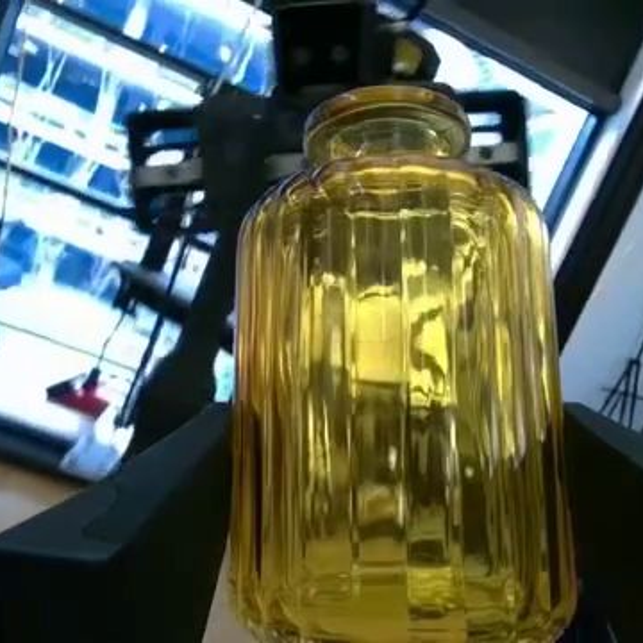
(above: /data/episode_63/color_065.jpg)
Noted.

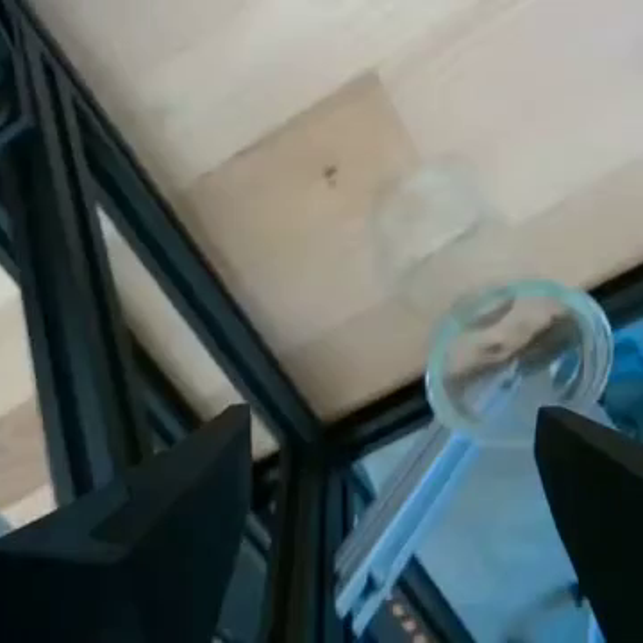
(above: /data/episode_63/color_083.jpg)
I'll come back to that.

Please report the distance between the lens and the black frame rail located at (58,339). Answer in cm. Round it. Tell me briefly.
About 15 cm from the camera.
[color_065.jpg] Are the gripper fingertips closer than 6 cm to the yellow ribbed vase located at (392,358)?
yes
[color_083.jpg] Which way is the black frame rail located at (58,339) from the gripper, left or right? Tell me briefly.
Left, judging by the image.
